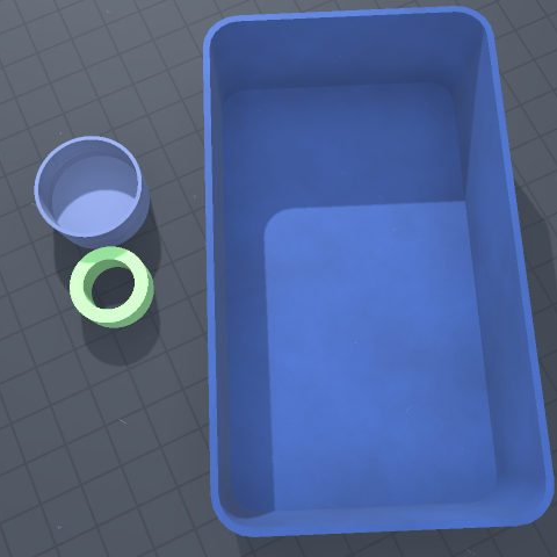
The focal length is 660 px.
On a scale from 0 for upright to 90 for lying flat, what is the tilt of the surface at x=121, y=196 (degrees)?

90

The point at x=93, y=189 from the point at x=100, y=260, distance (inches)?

2.1

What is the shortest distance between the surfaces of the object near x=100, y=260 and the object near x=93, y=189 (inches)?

0.2

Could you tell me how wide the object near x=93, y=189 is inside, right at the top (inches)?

2.4

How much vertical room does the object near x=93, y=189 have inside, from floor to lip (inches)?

0.9

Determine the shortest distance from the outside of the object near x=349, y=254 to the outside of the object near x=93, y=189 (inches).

1.8

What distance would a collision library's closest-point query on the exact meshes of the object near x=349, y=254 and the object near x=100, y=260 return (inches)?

1.7

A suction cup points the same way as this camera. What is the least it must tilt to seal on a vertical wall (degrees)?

76

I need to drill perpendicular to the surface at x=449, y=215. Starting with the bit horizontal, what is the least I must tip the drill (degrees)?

90

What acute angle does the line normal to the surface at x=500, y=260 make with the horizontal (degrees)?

0

